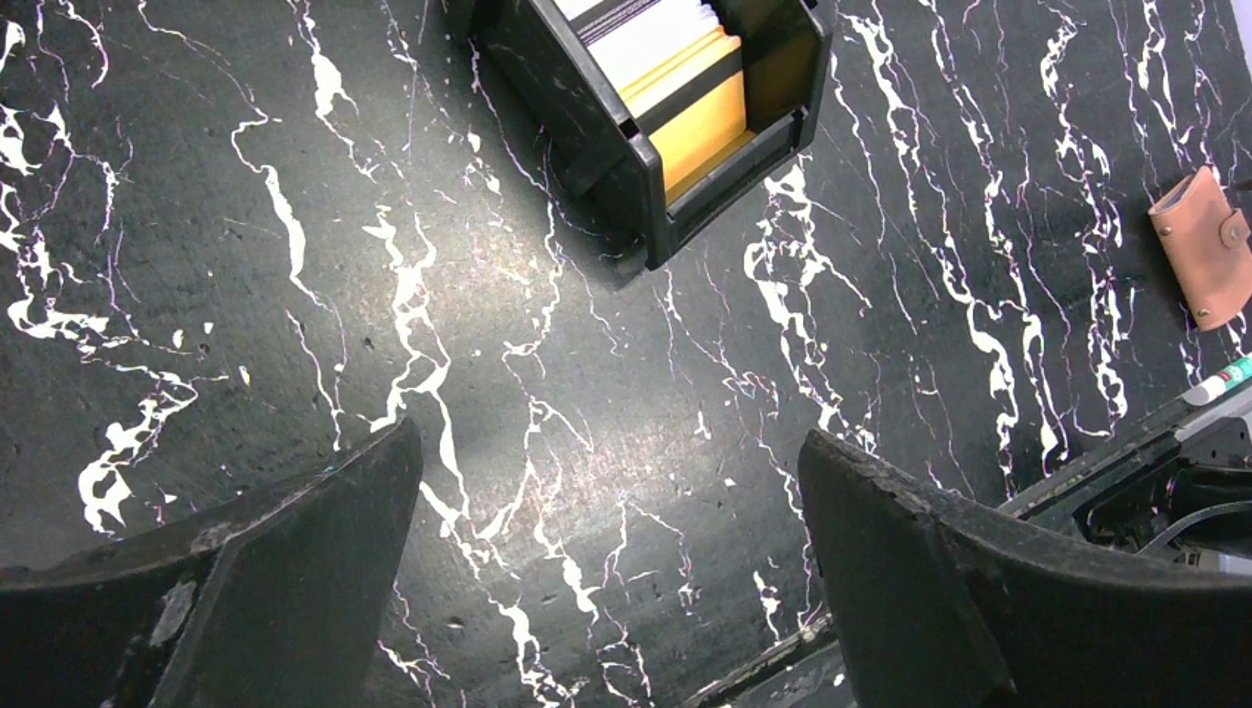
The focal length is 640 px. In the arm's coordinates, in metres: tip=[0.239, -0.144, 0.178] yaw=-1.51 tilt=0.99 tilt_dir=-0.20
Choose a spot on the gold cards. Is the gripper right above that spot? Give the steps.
Gold cards: pixel (707, 115)
Spot straight below the gripper: (481, 418)
Error right in the image ≈ 0.106 m
Error up in the image ≈ 0.153 m
Image right, in the arm's axes = (cos(yaw), sin(yaw)) = (cos(-1.51), sin(-1.51)) = (0.061, -0.998)
Image up, in the arm's axes = (-sin(yaw), cos(yaw)) = (0.998, 0.061)
Move = error right × image right + error up × image up = 0.106 × (0.061, -0.998) + 0.153 × (0.998, 0.061) = (0.159, -0.096) m
Goal = tip + move = (0.239, -0.144) + (0.159, -0.096) = (0.398, -0.240) m
Distance to move = √(0.159² + (-0.096)²) = 0.186 m
Lined up (within 0.02 m)? 0.186 ≥ 0.02, so no
